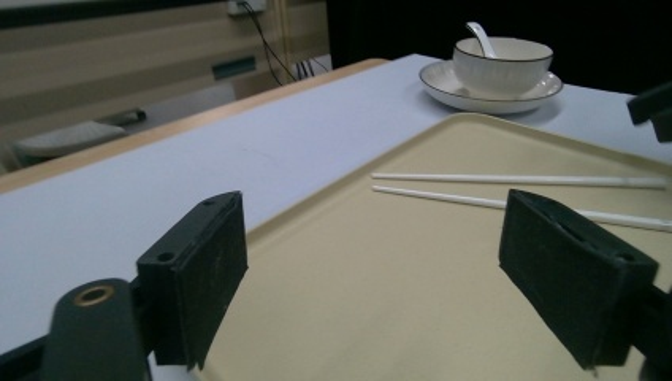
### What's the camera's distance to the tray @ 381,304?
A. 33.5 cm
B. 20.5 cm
B

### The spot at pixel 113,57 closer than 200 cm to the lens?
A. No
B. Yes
B

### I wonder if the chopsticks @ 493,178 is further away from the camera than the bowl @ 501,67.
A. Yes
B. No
B

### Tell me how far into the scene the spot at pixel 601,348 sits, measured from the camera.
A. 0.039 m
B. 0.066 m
B

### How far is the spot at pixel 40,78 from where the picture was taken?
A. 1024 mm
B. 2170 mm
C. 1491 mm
A

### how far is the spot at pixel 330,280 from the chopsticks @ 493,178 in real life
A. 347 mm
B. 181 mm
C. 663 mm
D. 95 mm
B

